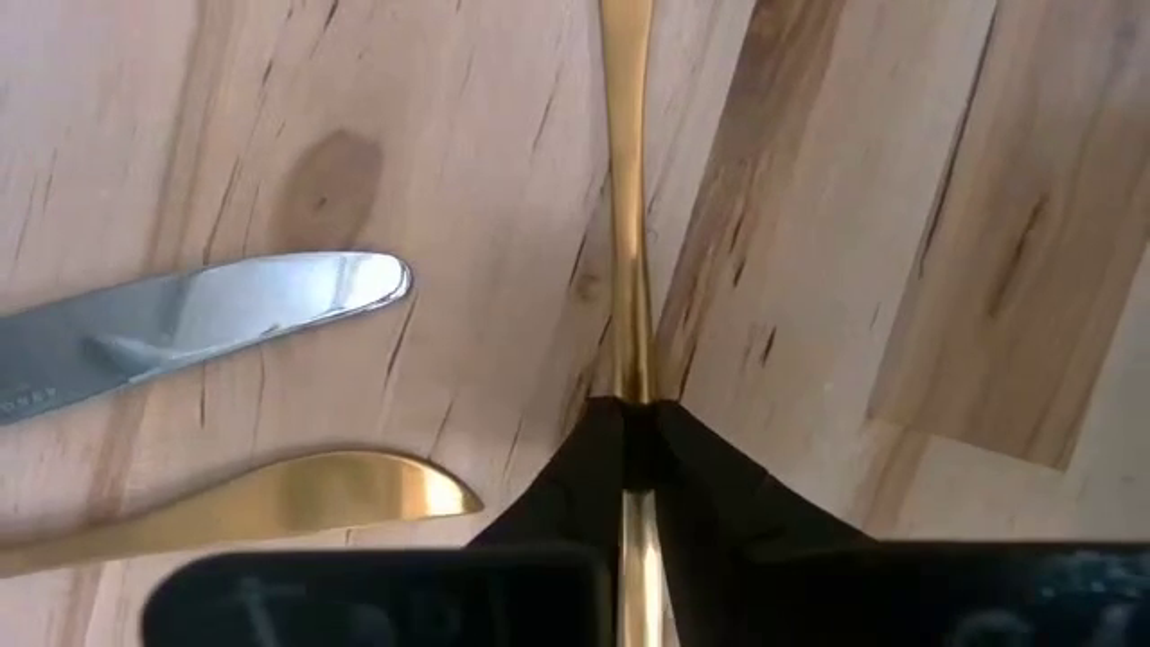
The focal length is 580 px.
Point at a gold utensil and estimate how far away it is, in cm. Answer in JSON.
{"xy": [306, 495], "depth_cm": 9.2}
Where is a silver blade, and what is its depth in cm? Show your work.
Location: (110, 338)
Opposite edges: (182, 275), (209, 359)
Size in the image = √((209 - 182)² + (359 - 275)²) = 88 px
Actual size ≈ 1.3 cm
Depth = focal length · actual size / size in the image = 580 · 1.3 / 88 = 8.6 cm
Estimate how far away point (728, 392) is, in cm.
9.4
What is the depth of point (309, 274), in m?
0.09
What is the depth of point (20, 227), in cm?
8.6
